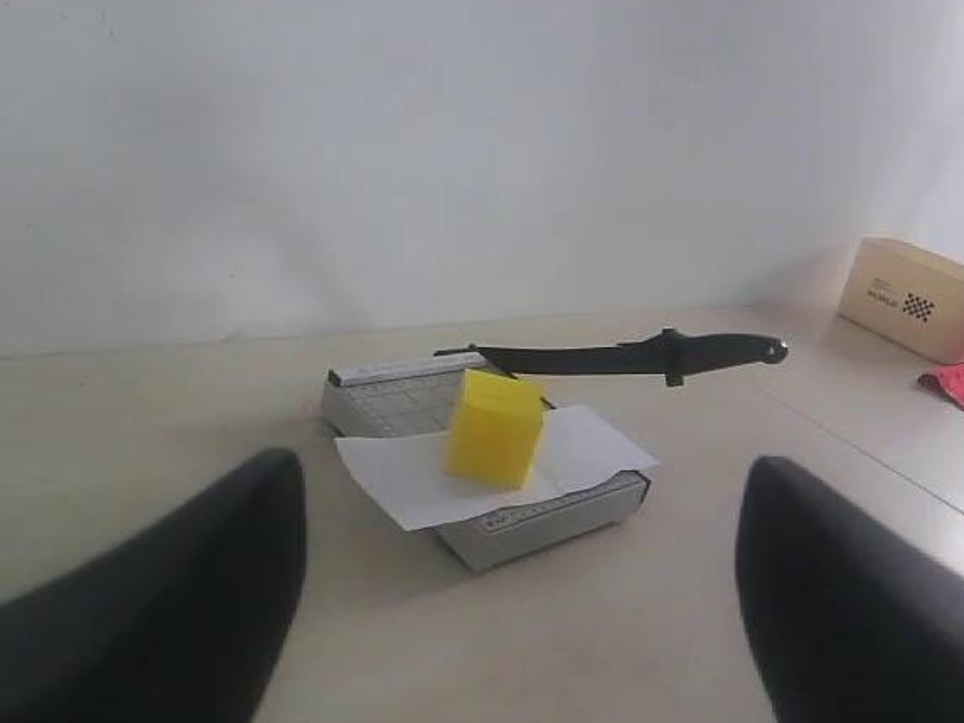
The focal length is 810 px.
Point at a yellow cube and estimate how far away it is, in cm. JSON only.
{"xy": [496, 425], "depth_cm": 59.3}
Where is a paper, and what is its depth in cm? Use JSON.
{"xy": [582, 452], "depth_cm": 69.0}
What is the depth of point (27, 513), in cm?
51.5
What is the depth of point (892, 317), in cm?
142.3
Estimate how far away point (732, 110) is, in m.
1.066
